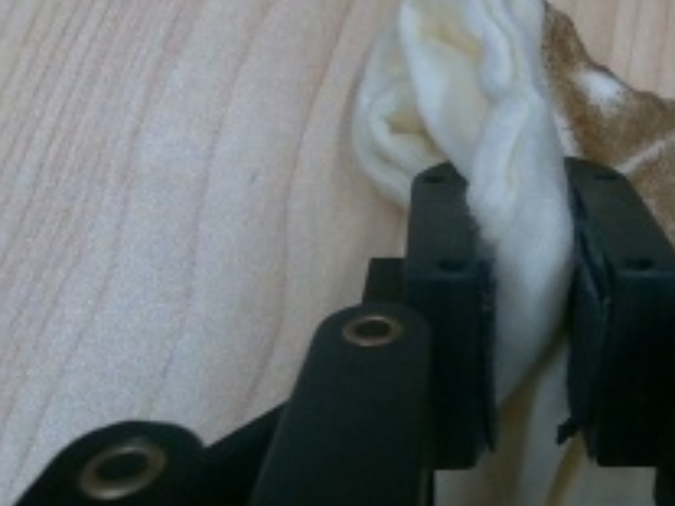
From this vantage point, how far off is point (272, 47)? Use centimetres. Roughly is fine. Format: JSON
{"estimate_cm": 13}
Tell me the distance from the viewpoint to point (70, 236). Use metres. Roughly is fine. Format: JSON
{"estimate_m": 0.12}
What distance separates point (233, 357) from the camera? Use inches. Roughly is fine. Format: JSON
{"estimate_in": 4}
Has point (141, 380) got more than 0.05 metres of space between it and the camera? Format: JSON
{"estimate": true}
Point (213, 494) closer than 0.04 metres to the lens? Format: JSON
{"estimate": false}
